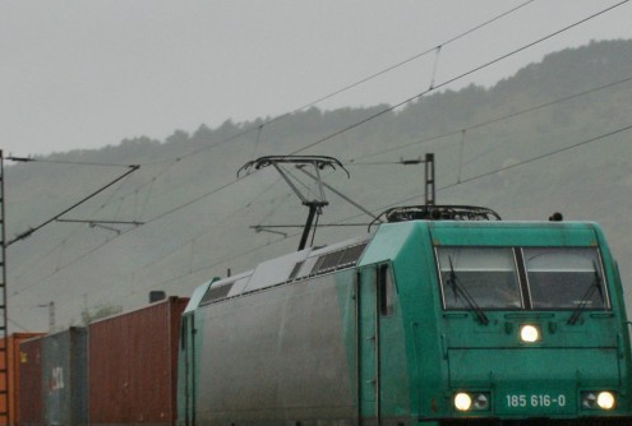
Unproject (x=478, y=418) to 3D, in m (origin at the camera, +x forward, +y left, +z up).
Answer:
(18.43, -1.76, -2.24)

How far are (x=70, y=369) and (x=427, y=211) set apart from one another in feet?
78.1

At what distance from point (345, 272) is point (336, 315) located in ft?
2.07

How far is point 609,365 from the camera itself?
19057mm

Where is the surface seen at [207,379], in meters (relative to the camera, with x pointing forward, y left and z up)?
(28.92, 1.83, -2.81)

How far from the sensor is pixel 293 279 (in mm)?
23995

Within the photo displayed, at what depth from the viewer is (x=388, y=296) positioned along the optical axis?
63.7 ft

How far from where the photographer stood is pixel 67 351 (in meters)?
43.9

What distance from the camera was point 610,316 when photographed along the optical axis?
762 inches

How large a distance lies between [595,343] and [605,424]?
921 millimetres

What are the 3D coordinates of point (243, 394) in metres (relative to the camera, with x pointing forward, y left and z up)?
(26.29, 1.12, -2.80)

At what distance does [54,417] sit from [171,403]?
46.0ft

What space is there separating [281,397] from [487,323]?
590 centimetres

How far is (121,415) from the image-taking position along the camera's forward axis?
122ft

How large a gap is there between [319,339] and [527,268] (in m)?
3.81

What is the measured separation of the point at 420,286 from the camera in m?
18.9

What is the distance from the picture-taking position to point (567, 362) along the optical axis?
1892 centimetres

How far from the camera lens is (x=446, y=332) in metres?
18.7
